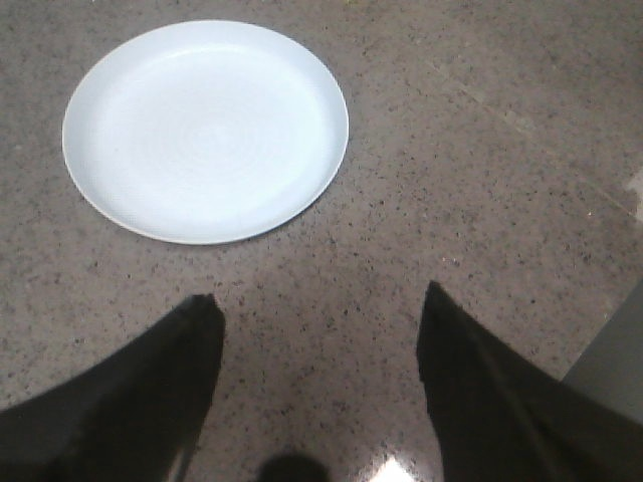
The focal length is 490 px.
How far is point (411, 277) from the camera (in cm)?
30.5
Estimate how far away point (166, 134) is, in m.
0.34
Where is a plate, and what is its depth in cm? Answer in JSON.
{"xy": [206, 128], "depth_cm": 34.5}
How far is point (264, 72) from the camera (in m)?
0.37
